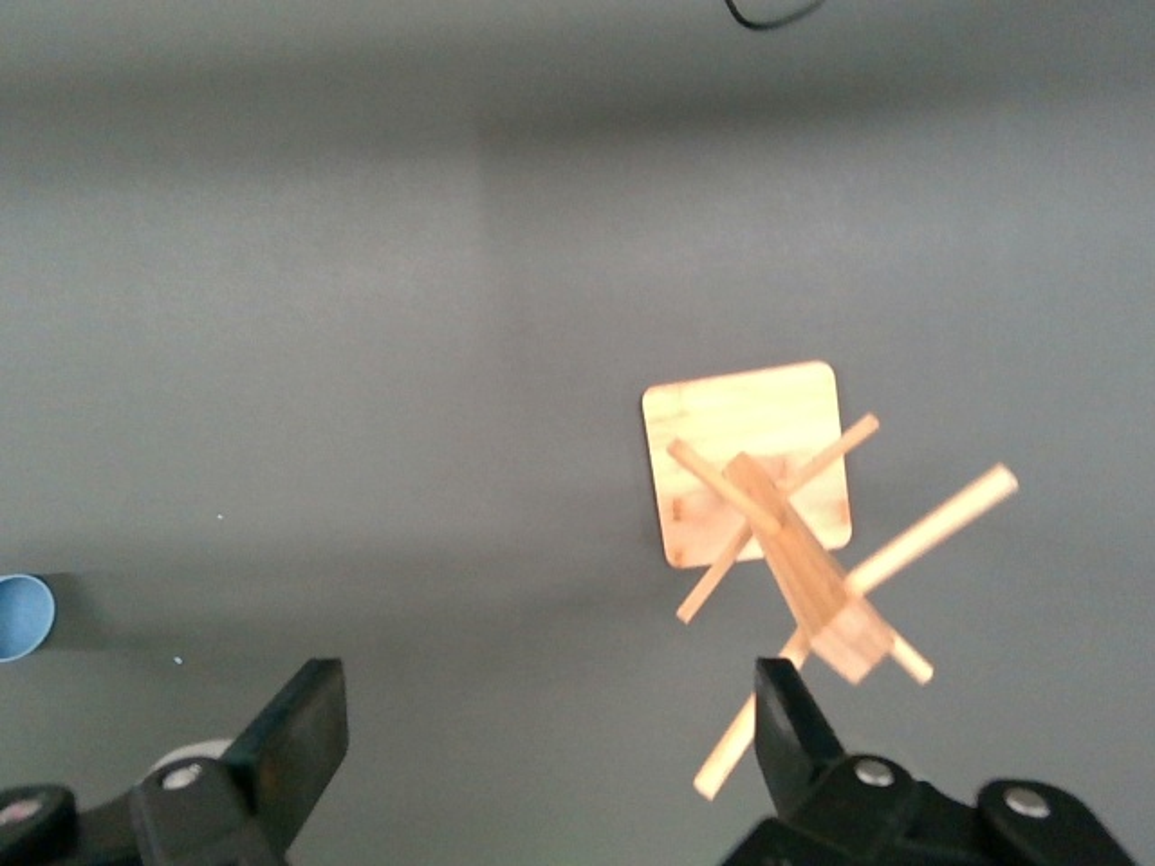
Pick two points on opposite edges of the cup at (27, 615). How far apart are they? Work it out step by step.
Physical size ≈ 7.5 cm
Endpoints: (27, 574), (27, 654)
Size in the image = 654 - 574 = 80 px
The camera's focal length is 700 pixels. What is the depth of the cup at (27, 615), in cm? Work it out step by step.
Depth = focal length × physical size / size in the image = 700 × 7.5 / 80 = 65.6 cm
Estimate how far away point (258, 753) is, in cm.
11.5
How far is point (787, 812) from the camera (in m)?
0.120
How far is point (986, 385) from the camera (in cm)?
58.3
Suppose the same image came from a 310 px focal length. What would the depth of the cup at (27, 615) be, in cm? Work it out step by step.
Depth = focal length × physical size / size in the image = 310 × 7.5 / 80 = 29.1 cm
